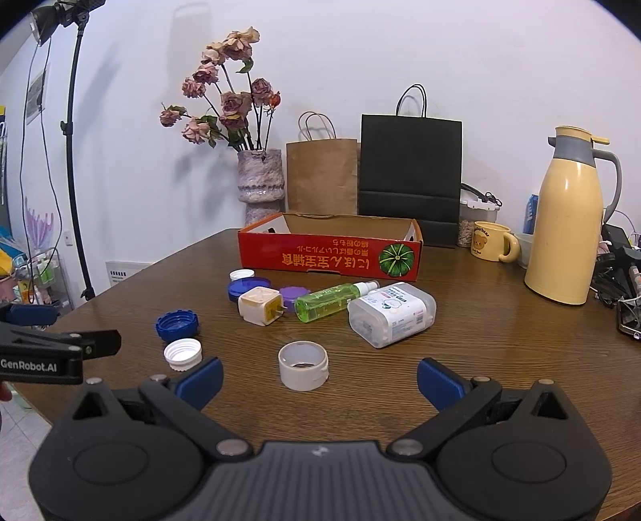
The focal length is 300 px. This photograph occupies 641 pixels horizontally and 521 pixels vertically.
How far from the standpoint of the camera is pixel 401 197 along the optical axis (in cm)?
69.3

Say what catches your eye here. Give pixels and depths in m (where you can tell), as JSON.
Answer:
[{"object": "yellow thermos", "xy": [565, 225], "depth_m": 0.366}, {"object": "white tape ring", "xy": [303, 366]}, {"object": "mug", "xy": [491, 241], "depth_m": 0.597}, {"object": "cream plug adapter", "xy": [259, 307], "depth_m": 0.349}, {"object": "blue ridged cap", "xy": [177, 325], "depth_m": 0.332}, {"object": "open red cardboard box", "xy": [329, 257], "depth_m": 0.507}]

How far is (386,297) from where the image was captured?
0.33 metres

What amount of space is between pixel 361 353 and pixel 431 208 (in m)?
0.52

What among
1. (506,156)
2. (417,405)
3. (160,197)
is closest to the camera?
(417,405)

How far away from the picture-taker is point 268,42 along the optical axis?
26.82 inches

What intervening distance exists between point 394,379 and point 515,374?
0.14 meters

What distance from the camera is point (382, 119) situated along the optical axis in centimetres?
63.3

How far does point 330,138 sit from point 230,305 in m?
0.60

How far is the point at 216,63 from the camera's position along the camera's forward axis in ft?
1.78

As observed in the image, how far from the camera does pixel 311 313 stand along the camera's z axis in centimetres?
35.7

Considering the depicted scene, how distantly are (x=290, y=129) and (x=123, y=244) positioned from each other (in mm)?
887

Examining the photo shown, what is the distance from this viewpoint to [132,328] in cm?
34.7

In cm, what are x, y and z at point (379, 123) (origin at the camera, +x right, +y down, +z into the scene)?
(14.1, -40.7, 63.9)

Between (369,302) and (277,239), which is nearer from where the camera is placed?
(369,302)

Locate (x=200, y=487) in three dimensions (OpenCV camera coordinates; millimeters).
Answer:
(-21, 35, 40)

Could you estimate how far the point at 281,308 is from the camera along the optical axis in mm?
374

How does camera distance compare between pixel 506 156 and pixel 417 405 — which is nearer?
pixel 417 405
